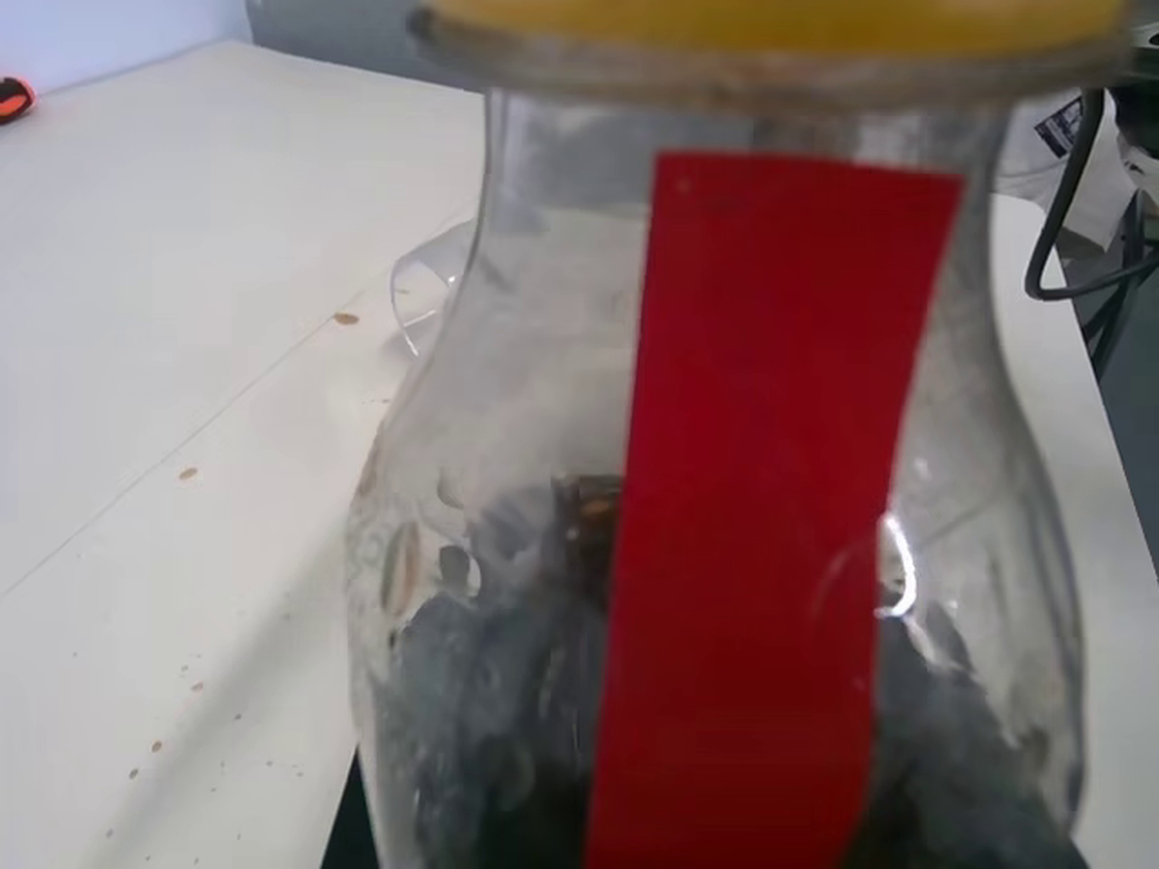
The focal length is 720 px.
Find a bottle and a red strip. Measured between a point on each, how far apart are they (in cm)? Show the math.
Bottle: at (710, 583), depth ≈ 6.3 cm
Red strip: at (794, 267), depth ≈ 6.0 cm
Offset across the image ≈ 2.8 cm
Depth offset = 6.3 - 6.0 = 0.3 cm
Total distance = √(offset across the image² + depth offset²) = √(2.8² + 0.3²) = 2.8 cm
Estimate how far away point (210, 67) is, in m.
0.657
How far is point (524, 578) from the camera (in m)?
0.103
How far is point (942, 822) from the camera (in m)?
0.060
